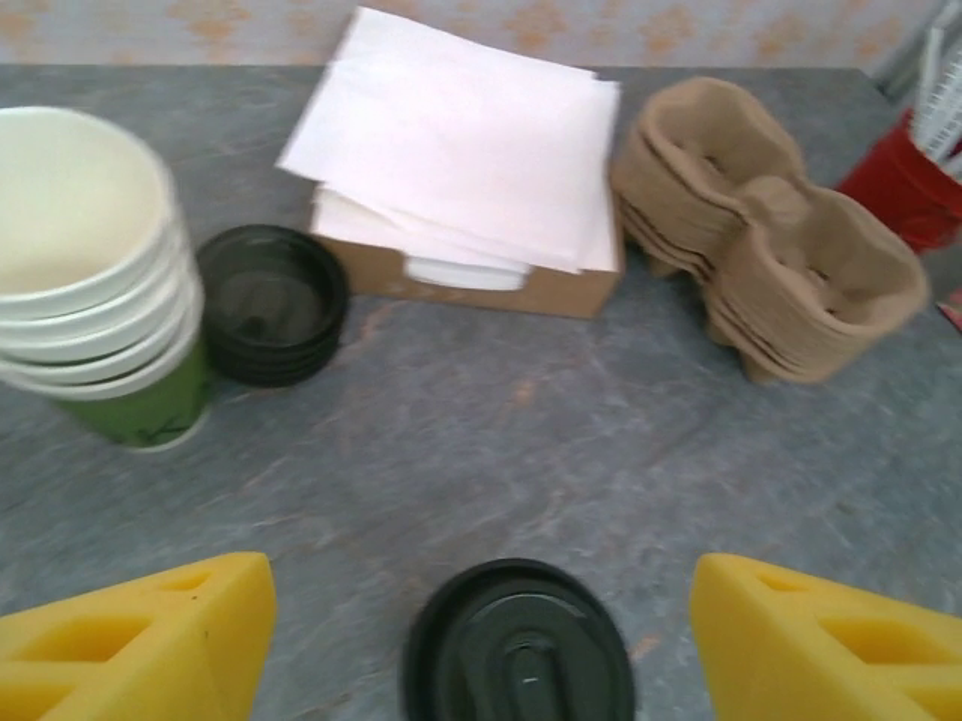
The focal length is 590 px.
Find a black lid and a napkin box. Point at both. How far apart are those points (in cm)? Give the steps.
Black lid: pixel (275, 286), depth ≈ 35.6 cm
Napkin box: pixel (376, 269), depth ≈ 38.6 cm
Gap in the image plane ≈ 5.8 cm
Depth gap = 38.6 − 35.6 = 3.0 cm
Total distance = √(gap in the image plane² + depth gap²) = √(5.8² + 3.0²) = 6.5 cm
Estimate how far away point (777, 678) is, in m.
0.069
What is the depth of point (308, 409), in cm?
36.5
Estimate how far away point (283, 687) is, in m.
0.292
